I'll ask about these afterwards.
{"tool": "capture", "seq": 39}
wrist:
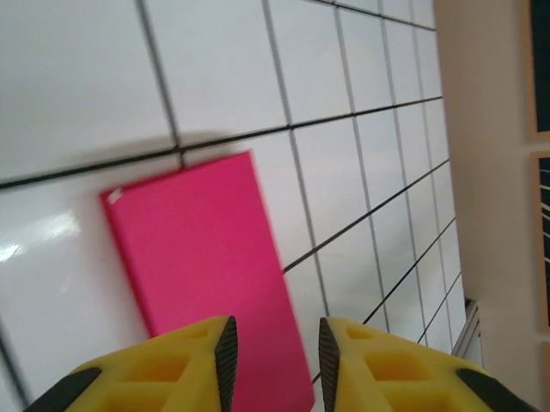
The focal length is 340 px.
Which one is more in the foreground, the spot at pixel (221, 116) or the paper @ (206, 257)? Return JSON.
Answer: {"answer": "paper @ (206, 257)"}
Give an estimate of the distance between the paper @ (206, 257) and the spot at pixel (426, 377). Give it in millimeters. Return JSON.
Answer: {"answer_mm": 129}
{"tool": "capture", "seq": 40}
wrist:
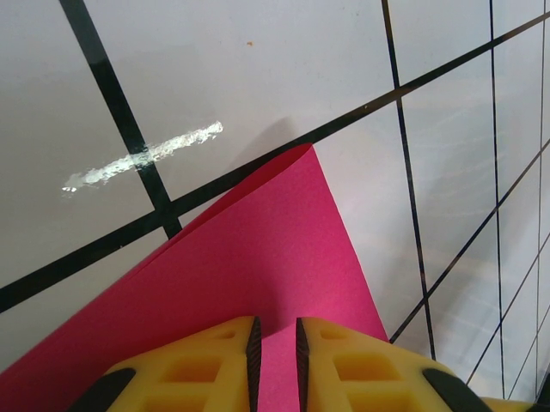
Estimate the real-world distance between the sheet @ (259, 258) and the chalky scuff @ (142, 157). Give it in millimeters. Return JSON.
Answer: {"answer_mm": 38}
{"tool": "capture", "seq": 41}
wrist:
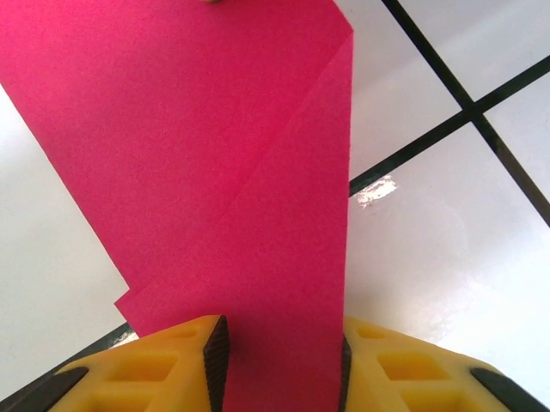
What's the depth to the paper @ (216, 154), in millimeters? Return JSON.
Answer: {"answer_mm": 104}
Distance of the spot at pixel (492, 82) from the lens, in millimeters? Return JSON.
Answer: {"answer_mm": 97}
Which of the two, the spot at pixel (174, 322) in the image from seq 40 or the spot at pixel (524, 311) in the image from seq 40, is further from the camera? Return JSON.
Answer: {"answer": "spot at pixel (524, 311) in the image from seq 40"}
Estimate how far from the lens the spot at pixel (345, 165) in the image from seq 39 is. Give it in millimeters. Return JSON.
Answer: {"answer_mm": 315}
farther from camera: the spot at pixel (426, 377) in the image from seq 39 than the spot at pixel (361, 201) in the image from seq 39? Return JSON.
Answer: {"answer": false}
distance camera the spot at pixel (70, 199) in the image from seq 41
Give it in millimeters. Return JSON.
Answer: {"answer_mm": 108}
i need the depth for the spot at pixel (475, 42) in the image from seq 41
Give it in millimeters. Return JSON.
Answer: {"answer_mm": 99}
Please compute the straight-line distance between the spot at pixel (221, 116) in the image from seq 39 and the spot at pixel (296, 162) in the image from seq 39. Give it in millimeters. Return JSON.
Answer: {"answer_mm": 76}
